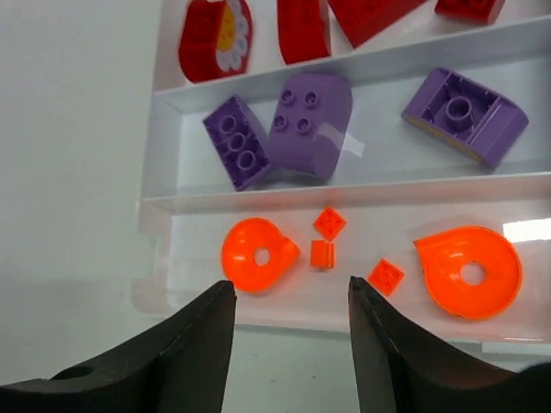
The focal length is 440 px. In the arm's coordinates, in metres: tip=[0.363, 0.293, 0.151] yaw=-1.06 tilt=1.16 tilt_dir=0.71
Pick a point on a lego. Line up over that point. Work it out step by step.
Lego: pixel (482, 123)
Going straight down, the gripper lands at: (384, 308)
Offset right in the picture ≈ 0.065 m
Offset up in the picture ≈ 0.090 m
Picture right, in the arm's axes = (cos(yaw), sin(yaw)) = (cos(-1.06), sin(-1.06)) = (0.489, -0.872)
Picture up, in the arm's axes = (-sin(yaw), cos(yaw)) = (0.872, 0.489)
Move = offset right × picture right + offset up × picture up = 0.065 × (0.489, -0.872) + 0.090 × (0.872, 0.489) = (0.110, -0.013) m
Goal = tip + move = (0.363, 0.293) + (0.110, -0.013) = (0.473, 0.280) m
Length of the move = √(0.110² + (-0.013)²) = 0.111 m
Lined up already (within 0.02 m)? 0.111 ≥ 0.02, so no
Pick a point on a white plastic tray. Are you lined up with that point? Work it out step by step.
White plastic tray: pixel (400, 185)
Going straight down, the gripper lands at: (384, 308)
Offset right in the picture ≈ 0.021 m
Offset up in the picture ≈ 0.063 m
Picture right, in the arm's axes = (cos(yaw), sin(yaw)) = (cos(-1.06), sin(-1.06)) = (0.489, -0.872)
Picture up, in the arm's axes = (-sin(yaw), cos(yaw)) = (0.872, 0.489)
Move = offset right × picture right + offset up × picture up = 0.021 × (0.489, -0.872) + 0.063 × (0.872, 0.489) = (0.065, 0.012) m
Goal = tip + move = (0.363, 0.293) + (0.065, 0.012) = (0.428, 0.305) m
Length of the move = √(0.065² + 0.012²) = 0.066 m
Lined up (within 0.02 m)? 0.066 ≥ 0.02, so no
